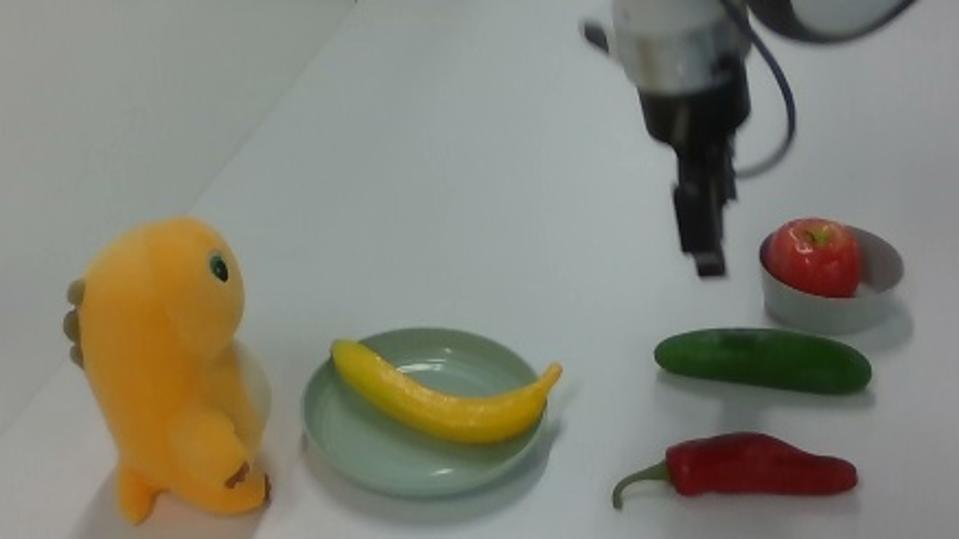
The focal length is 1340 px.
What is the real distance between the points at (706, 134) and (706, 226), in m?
0.065
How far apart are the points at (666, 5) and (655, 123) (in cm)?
10.7
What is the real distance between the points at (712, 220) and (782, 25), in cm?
18.8
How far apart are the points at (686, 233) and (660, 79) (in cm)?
11.7
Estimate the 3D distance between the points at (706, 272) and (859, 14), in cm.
27.4
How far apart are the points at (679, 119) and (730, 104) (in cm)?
3.6
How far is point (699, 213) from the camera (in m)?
0.954
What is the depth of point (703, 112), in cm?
92.8
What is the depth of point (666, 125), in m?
0.947
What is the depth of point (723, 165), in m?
0.972
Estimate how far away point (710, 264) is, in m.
0.995
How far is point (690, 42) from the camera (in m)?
0.885
